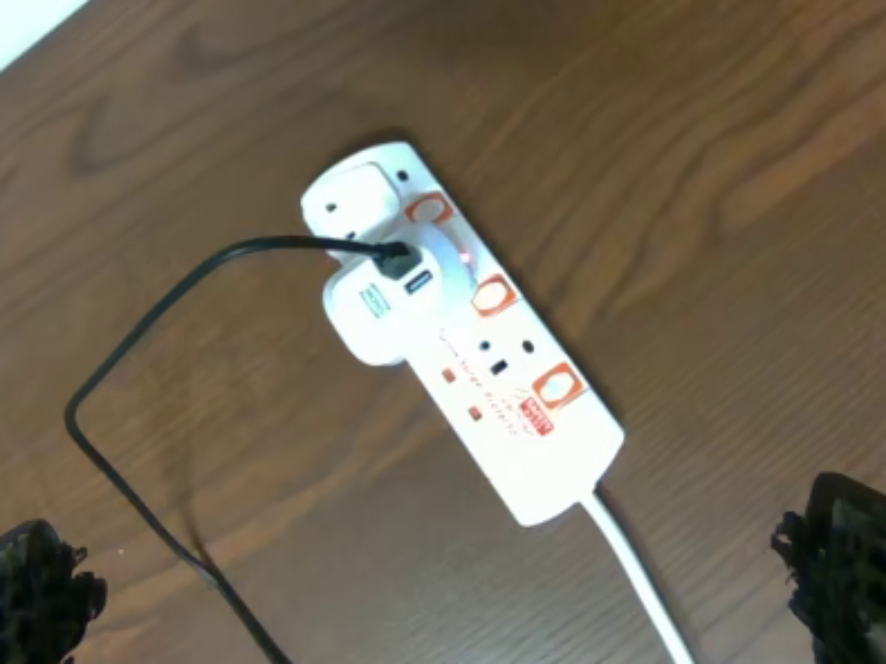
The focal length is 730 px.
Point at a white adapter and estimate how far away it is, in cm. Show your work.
Position in the image: (438, 312)
Opposite edges: (326, 174), (573, 504)
Size in the image = √((573 − 326)² + (504 − 174)²) = 412 px
Real size ≈ 20.4 cm
Depth = focal length × real size / size in the image = 730 × 20.4 / 412 = 36.1 cm
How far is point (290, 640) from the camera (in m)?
0.38
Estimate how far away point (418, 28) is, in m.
0.41
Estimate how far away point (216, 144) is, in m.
0.43
